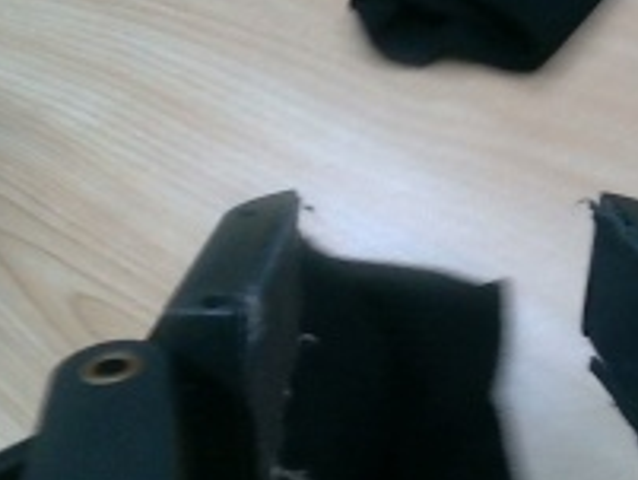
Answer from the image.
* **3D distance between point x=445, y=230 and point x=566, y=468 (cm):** 8
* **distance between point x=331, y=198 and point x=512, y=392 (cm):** 9
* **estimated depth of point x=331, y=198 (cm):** 23
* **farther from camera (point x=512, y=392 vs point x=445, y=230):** point x=445, y=230
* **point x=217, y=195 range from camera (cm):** 23
